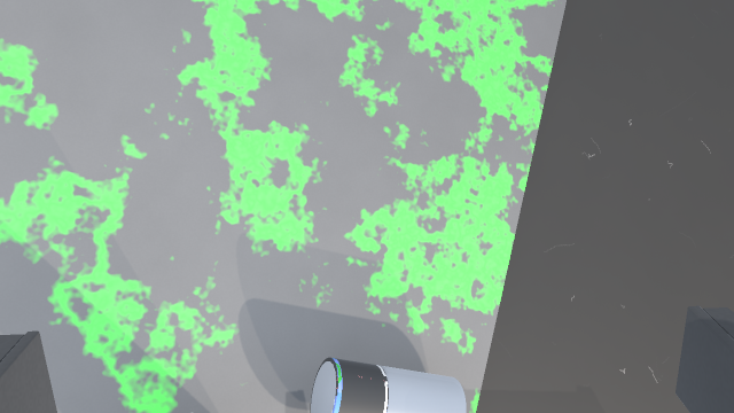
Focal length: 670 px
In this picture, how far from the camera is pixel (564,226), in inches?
14.5 inches.
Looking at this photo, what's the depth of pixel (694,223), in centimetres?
40.4 centimetres.
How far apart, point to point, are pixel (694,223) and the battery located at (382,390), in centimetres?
23.7 centimetres.
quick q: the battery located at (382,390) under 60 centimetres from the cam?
Yep.
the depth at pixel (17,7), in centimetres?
27.6 centimetres.
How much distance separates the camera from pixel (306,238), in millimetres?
309 millimetres.
